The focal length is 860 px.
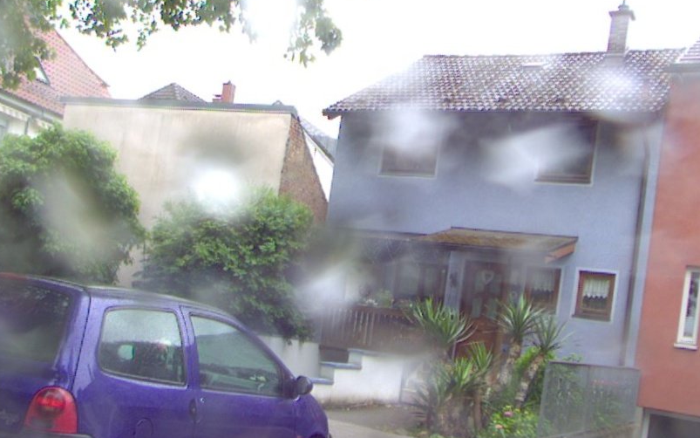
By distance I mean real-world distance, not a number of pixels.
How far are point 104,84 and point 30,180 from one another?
1960cm

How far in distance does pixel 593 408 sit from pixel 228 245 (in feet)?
27.6

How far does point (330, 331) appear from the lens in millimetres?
19256

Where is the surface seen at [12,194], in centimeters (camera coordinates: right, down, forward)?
(-685, -48, 1717)

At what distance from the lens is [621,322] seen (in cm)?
1643

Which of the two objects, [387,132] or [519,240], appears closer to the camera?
[519,240]

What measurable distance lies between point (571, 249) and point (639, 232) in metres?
1.25

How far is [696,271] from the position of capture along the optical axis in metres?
16.1

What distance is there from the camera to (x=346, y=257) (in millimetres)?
20120

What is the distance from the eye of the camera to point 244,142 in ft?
71.4

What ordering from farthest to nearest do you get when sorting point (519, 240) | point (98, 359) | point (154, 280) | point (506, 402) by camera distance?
point (154, 280) > point (519, 240) > point (506, 402) > point (98, 359)

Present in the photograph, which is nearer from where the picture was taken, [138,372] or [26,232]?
[138,372]

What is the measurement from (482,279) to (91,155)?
850 centimetres

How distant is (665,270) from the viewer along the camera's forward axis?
53.3 ft

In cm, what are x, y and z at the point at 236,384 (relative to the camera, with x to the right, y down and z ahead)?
(-82, 114, 606)

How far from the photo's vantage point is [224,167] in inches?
862

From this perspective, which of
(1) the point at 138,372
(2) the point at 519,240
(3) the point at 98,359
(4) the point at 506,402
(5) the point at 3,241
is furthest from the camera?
(5) the point at 3,241

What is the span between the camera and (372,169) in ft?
63.8

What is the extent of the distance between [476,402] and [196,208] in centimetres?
890

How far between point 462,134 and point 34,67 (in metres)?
8.92

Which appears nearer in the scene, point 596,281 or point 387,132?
point 596,281

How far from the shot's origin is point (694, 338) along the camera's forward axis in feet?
52.0

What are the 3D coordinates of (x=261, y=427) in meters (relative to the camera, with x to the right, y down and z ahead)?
(-0.61, 1.36, 5.74)
